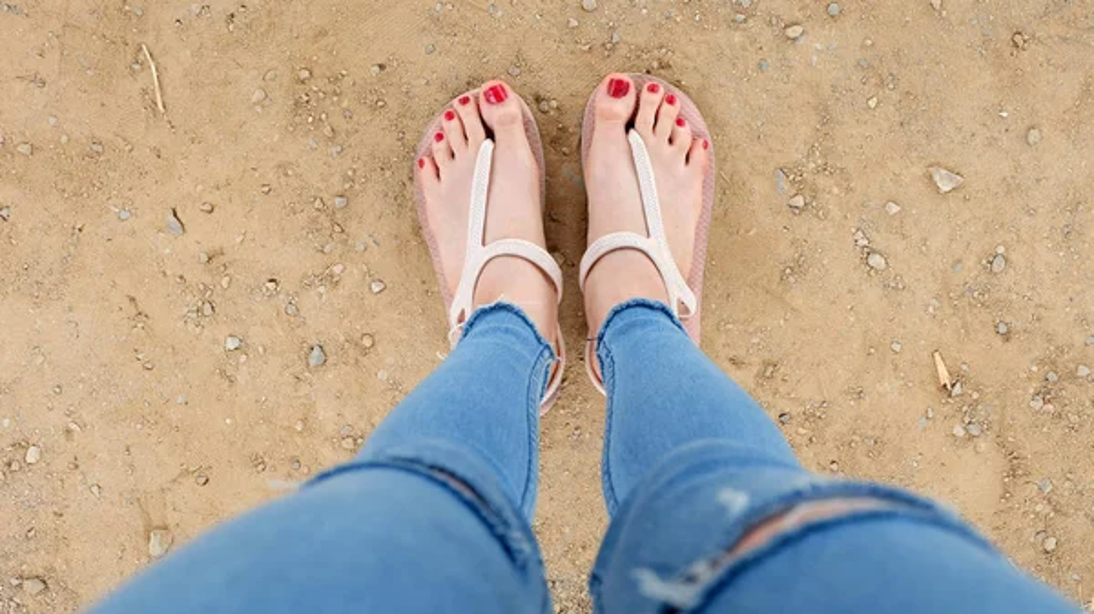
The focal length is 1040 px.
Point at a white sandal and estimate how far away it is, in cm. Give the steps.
Position in the image: (491, 250)
Edge pixels: (469, 93), (542, 410)
Apparent size = sqrt((542 - 469)^2 + (410 - 93)^2) = 325 px
True size: about 23.0 cm
Depth = focal length * true size / apparent size = 1040 * 23.0 / 325 = 73.6 cm
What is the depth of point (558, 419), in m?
0.763
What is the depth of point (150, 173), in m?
0.733
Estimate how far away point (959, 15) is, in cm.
71.1
